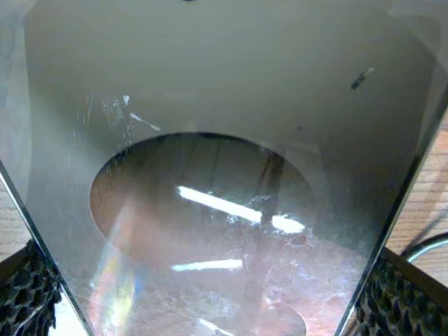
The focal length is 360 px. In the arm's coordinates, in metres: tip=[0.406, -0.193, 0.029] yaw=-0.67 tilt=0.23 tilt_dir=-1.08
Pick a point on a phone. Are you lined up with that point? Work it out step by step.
Phone: pixel (205, 83)
Going straight down, the gripper lands at: (205, 264)
Offset right in the image ≈ 0.000 m
Offset up in the image ≈ 0.051 m
Image right, in the arm's axes = (cos(yaw), sin(yaw)) = (cos(-0.67), sin(-0.67)) = (0.784, -0.621)
Image up, in the arm's axes = (-sin(yaw), cos(yaw)) = (0.621, 0.784)
Move = offset right × image right + offset up × image up = 0.000 × (0.784, -0.621) + 0.051 × (0.621, 0.784) = (0.032, 0.040) m
New position = tip + move = (0.406, -0.193) + (0.032, 0.040) = (0.438, -0.153) m
Length of the move = √(0.032² + 0.040²) = 0.051 m
Lined up (within 0.02 m)? 0.051 ≥ 0.02, so no
